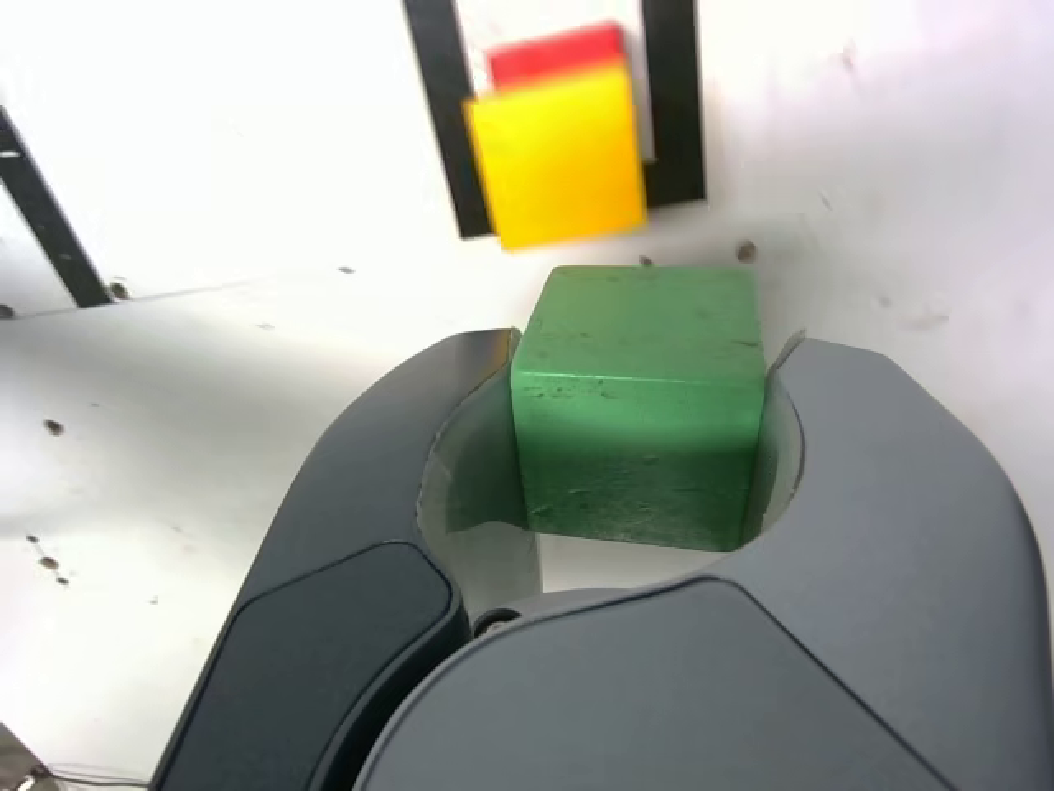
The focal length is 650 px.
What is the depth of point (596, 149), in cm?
16.2
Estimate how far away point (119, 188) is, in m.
0.27
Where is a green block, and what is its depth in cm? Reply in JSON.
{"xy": [641, 454], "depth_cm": 10.8}
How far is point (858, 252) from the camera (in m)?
0.25
